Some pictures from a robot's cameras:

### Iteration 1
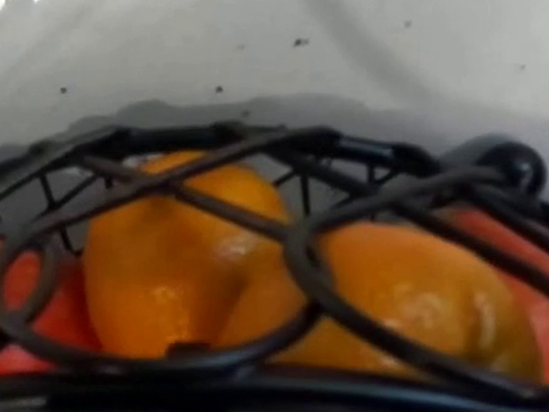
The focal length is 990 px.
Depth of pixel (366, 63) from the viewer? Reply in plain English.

The depth is 21.9 cm.

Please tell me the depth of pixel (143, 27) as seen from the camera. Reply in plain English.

Its depth is about 21.1 cm.

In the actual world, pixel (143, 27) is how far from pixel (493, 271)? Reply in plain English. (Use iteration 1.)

Around 9.1 cm, point to point.


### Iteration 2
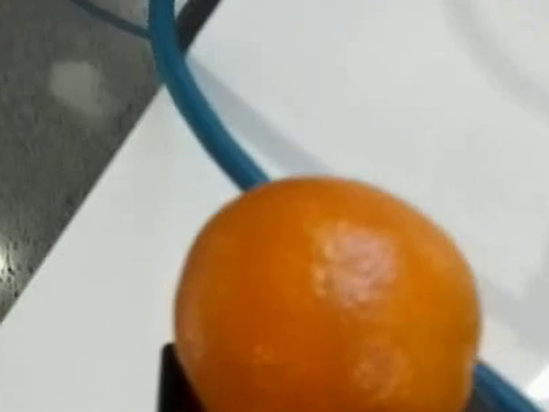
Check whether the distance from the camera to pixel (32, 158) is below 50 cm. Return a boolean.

false

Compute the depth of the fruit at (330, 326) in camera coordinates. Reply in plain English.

It's 14.4 cm away.

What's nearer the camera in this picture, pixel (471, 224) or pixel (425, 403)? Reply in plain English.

That's pixel (425, 403).

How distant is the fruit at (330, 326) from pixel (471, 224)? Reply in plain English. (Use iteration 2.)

It's about 16.8 cm.

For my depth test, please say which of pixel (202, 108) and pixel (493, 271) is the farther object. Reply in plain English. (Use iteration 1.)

pixel (202, 108)

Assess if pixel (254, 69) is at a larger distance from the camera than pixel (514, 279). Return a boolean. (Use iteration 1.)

true

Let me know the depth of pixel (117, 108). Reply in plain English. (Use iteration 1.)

Maybe 22.3 cm.

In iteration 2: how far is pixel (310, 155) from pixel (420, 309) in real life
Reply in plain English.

About 16.1 cm apart.

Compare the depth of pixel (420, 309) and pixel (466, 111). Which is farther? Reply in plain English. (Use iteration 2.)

Pixel (466, 111) is the farther one.

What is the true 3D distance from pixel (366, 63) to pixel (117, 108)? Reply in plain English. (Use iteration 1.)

Best guess: 5.5 cm.

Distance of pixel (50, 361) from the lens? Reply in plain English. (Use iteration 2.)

Around 33.1 cm.

